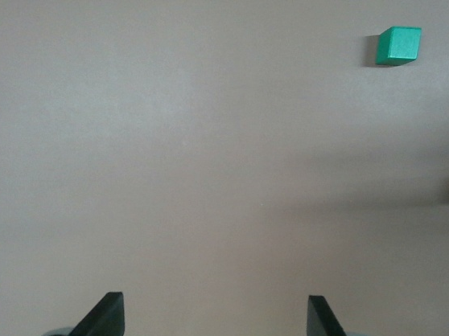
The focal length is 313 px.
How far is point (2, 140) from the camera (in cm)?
59.8
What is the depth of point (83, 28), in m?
0.551
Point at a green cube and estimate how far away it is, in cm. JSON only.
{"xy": [397, 44], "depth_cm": 51.0}
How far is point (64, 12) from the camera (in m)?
0.546
